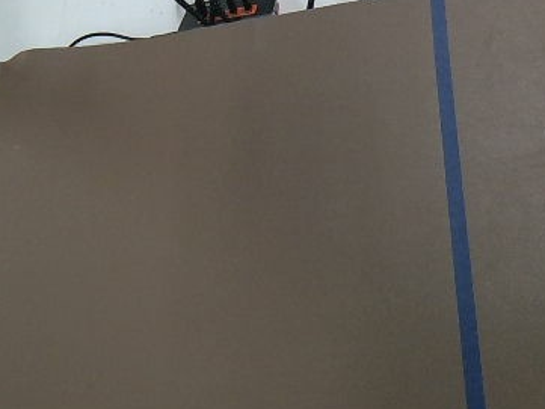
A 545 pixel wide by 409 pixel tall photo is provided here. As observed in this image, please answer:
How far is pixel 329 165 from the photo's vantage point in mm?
474

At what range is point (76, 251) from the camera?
500mm

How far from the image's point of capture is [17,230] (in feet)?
1.71

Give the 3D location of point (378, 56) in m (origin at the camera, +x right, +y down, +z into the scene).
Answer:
(0.076, -0.106, 0.500)

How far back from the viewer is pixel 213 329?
0.45m

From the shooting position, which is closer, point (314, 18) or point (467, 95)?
point (467, 95)

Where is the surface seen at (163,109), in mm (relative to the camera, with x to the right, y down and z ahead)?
(-83, -73, 532)

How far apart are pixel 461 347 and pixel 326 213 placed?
12.1cm

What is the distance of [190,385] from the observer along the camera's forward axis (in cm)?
43.5

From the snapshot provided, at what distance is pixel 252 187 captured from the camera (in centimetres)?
48.3

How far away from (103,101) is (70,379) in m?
0.22

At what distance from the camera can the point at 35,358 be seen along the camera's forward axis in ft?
1.55

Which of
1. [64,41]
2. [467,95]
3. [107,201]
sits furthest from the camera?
[64,41]

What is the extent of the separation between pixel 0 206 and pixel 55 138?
0.07m

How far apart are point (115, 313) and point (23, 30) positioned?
430mm

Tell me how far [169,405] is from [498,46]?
1.062 ft

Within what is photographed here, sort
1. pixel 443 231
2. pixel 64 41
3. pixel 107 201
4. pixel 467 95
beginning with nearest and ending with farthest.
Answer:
pixel 443 231
pixel 467 95
pixel 107 201
pixel 64 41

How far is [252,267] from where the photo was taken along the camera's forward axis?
45.7cm

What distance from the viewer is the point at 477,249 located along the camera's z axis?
42.2 centimetres

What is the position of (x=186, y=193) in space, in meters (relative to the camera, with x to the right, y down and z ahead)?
(-0.061, -0.007, 0.495)

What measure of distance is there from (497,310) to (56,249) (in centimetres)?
30.6

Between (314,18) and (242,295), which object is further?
(314,18)

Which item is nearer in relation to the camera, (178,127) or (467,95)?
(467,95)
